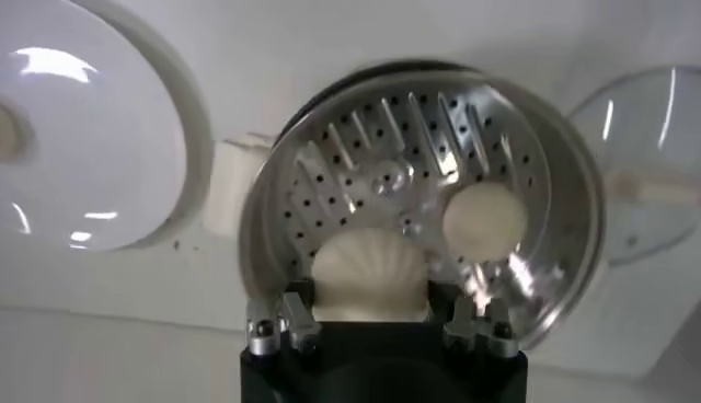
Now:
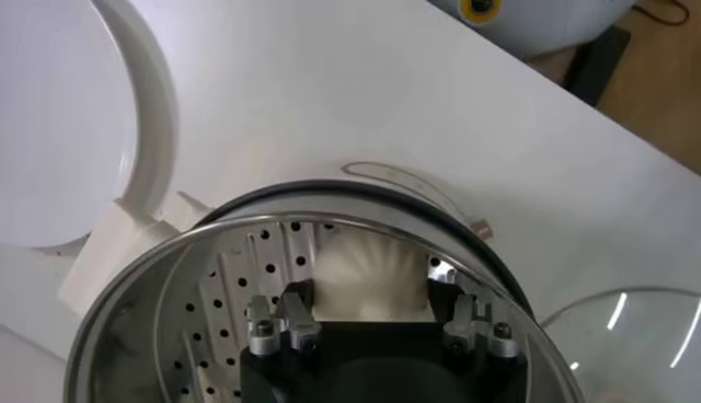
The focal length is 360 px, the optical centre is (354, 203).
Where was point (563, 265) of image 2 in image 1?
[555, 91]
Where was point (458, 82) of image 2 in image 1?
out of view
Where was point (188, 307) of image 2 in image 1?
[286, 214]
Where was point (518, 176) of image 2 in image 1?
[497, 29]
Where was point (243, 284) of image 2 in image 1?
[321, 179]
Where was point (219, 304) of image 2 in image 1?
[308, 203]
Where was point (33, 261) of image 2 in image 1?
[132, 253]
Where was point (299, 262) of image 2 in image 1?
[358, 146]
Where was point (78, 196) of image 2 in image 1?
[147, 185]
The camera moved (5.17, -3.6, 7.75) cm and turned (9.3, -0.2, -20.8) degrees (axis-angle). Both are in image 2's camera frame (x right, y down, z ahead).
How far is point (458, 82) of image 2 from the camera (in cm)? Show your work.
In image 1: out of view, so can't triangulate
Depth ≈ 34.1 cm
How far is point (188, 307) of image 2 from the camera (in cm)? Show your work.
In image 1: (286, 214)
Lens distortion: small
Without the rotation = (286, 214) rotated by (-9.3, 0.2, 20.8) degrees = (276, 247)
Shift in x = 276 − 188 = 88 px
Pixels from centre = 276 − 354 = -78 px
Depth = (focal length × move right − pixels from centre × move ahead) ÷ shift = (360 × 5.17 − (-78) × 7.75) ÷ 88 = (1861.2 − (-604.5)) ÷ 88 = 2465.7 ÷ 88 = 28.0 cm
